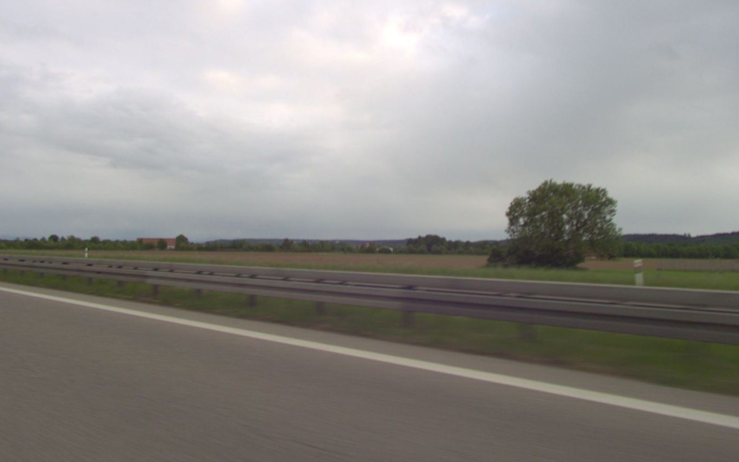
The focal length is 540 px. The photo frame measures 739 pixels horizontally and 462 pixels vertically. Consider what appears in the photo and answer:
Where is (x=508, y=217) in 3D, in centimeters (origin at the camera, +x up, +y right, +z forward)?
(196, 2058, 7999)

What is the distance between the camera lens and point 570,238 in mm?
75314

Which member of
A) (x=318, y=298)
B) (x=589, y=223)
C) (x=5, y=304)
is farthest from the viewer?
(x=589, y=223)

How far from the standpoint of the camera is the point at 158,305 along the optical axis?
1201cm

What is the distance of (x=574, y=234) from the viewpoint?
7324cm

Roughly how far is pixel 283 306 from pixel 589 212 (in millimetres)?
69204

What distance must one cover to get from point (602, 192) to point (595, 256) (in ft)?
31.3

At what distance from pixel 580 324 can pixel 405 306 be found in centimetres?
258

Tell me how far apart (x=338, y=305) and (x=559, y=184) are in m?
72.1

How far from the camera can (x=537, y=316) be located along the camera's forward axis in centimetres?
685

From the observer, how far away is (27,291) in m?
15.9

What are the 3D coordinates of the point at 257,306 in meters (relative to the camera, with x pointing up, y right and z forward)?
(-1.50, -2.30, 11.12)

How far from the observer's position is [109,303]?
12.7 metres

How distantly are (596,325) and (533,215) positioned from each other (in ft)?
241

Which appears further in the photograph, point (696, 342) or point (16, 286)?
point (16, 286)

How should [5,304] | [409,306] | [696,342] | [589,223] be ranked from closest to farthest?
[696,342] → [409,306] → [5,304] → [589,223]

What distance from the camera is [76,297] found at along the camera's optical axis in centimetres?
1427

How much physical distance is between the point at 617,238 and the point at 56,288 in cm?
7079

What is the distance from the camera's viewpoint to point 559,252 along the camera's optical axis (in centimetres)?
7731

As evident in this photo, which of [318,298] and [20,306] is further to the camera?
[20,306]

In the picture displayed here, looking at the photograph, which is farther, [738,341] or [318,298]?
[318,298]

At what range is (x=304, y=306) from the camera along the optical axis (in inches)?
444

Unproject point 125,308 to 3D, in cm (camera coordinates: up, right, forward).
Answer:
(-164, -532, 1178)
